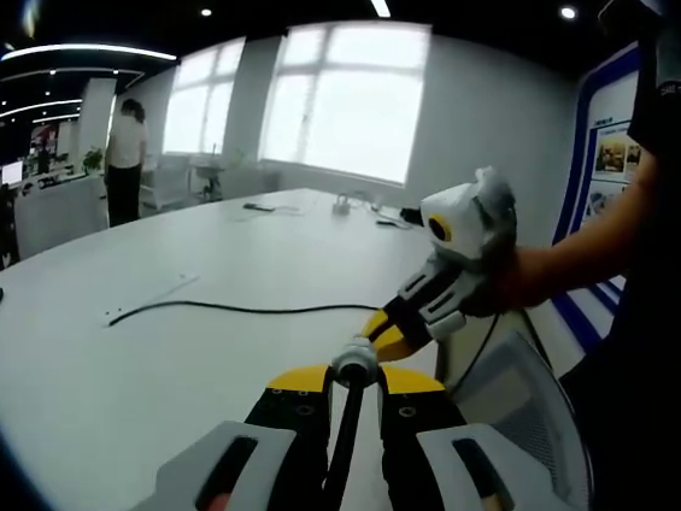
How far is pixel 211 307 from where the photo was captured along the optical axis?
47.9 centimetres

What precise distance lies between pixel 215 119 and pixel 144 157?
3.855 feet

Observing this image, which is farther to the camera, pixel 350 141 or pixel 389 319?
pixel 350 141

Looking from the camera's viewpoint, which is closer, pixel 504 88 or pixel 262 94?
pixel 504 88

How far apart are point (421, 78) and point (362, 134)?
83.3cm

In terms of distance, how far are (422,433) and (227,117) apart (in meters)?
3.82

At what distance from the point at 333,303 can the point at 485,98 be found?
2.29 m

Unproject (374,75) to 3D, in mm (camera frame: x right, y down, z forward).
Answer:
(314, -1808, 2085)

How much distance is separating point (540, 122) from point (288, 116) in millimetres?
2644

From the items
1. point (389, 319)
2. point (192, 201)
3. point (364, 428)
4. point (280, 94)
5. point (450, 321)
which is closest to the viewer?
point (450, 321)

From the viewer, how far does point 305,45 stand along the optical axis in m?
2.24

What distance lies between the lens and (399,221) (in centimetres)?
156.3

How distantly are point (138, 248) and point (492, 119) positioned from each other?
256.4 centimetres

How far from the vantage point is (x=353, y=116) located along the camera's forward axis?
2308 mm

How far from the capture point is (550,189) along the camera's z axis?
1654 millimetres

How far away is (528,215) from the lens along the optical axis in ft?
5.95

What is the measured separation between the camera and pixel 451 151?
1993 mm

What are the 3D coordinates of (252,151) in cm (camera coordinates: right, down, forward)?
(-111.8, -130.0, 288.9)

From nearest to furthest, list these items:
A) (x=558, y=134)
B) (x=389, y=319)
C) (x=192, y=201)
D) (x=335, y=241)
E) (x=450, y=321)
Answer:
(x=450, y=321) < (x=389, y=319) < (x=335, y=241) < (x=558, y=134) < (x=192, y=201)

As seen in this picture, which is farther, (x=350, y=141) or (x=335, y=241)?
(x=350, y=141)

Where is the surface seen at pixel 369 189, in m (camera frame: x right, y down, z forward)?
(0.279, -0.642, 2.426)

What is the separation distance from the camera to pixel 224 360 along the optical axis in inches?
14.19

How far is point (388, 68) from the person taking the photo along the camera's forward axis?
2003 mm
